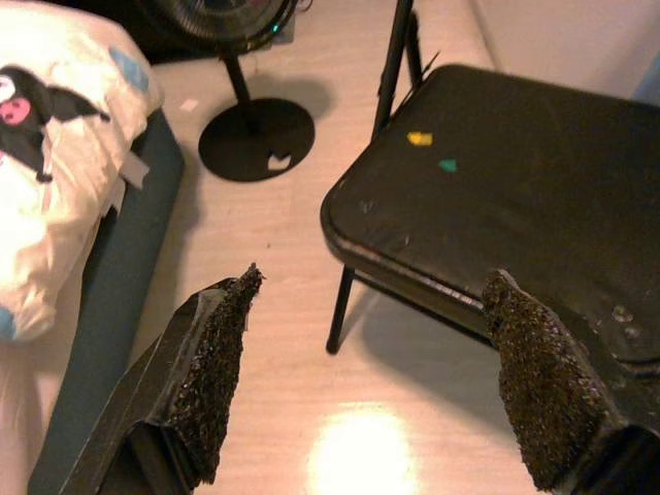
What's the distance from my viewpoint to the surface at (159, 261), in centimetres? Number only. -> 94.0
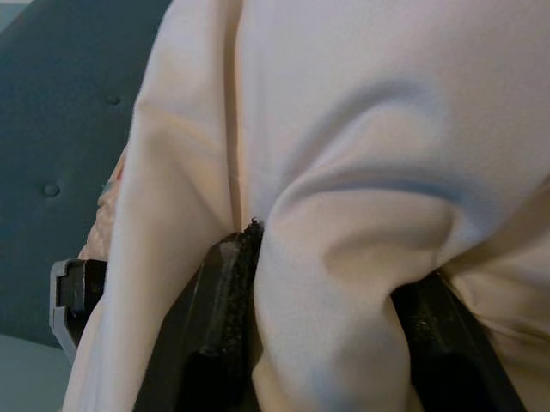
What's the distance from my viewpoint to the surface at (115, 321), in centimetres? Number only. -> 7.7
